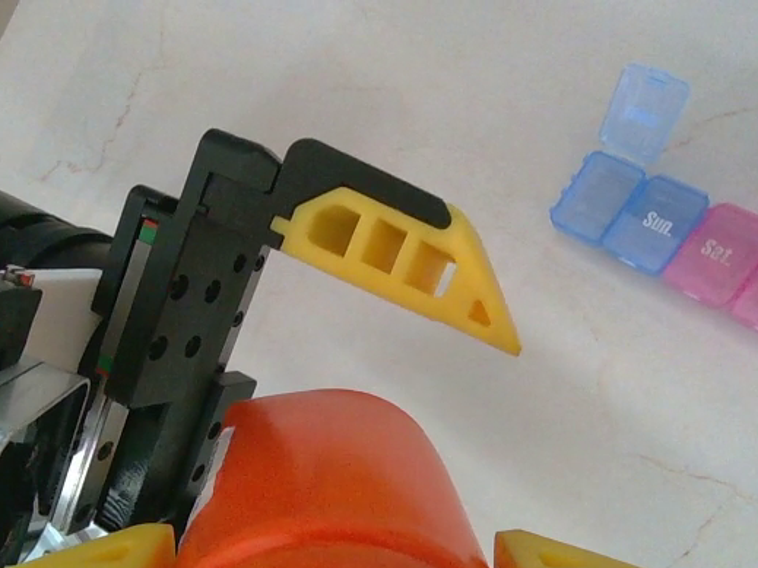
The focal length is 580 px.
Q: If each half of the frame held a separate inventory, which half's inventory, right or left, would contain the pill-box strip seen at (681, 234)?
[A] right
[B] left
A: [A]
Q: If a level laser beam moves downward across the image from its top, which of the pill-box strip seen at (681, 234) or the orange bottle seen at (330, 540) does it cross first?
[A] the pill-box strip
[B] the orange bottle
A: [A]
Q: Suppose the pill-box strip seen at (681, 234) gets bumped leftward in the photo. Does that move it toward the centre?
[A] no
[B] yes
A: [B]
